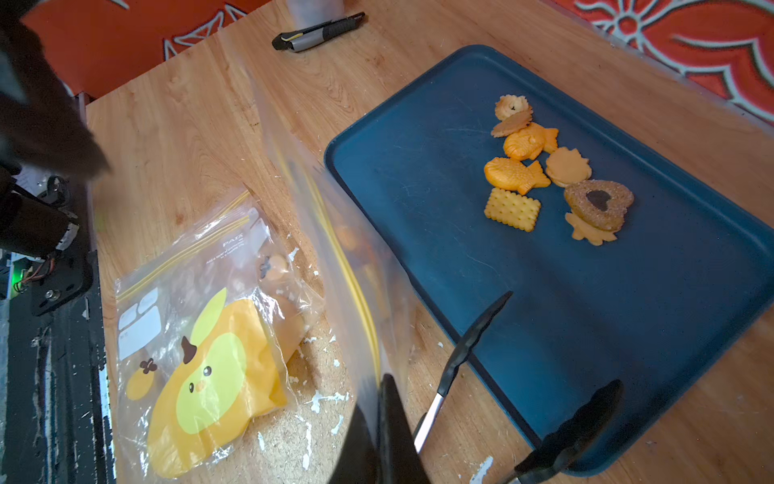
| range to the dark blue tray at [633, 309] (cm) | 23.3 |
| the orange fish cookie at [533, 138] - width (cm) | 3.2 |
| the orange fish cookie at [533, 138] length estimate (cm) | 6.4 |
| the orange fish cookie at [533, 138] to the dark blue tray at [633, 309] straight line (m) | 0.175 |
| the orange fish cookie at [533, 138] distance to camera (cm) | 29.0 |
